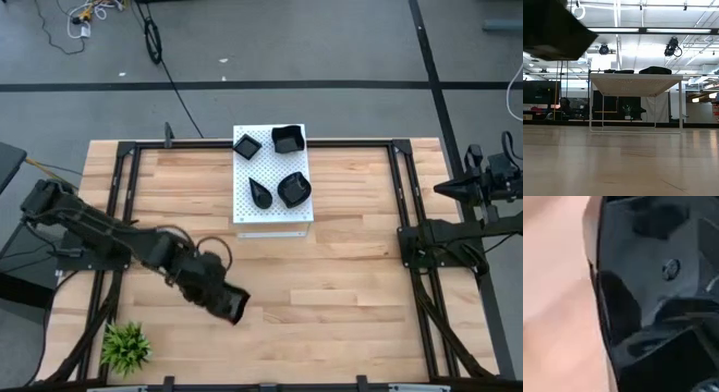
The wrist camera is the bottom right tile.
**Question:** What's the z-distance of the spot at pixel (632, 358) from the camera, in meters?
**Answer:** 0.122 m.

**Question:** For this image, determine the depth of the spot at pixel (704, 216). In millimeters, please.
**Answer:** 129 mm.

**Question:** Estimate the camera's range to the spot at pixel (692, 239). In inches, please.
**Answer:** 5.1 in.

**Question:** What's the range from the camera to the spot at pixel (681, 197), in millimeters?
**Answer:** 124 mm.

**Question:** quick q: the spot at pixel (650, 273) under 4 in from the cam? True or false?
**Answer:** False.

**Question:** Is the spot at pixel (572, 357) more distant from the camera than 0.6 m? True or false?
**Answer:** False.

